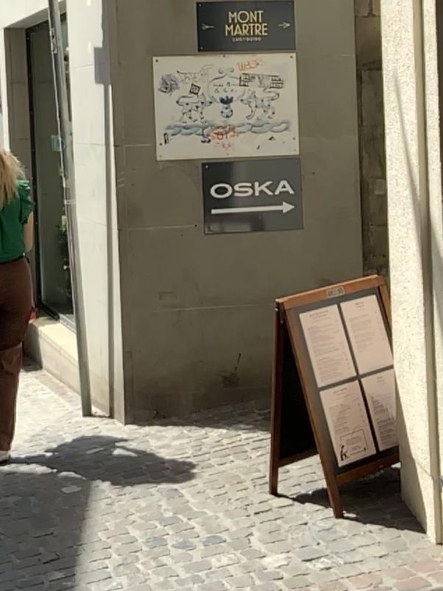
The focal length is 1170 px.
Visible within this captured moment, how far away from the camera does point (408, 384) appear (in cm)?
429

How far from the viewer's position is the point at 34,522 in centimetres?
484

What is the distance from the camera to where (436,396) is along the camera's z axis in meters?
4.13

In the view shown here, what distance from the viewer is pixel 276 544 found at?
433cm

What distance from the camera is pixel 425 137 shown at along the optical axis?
3.99 metres

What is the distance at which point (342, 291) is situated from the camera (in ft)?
16.0
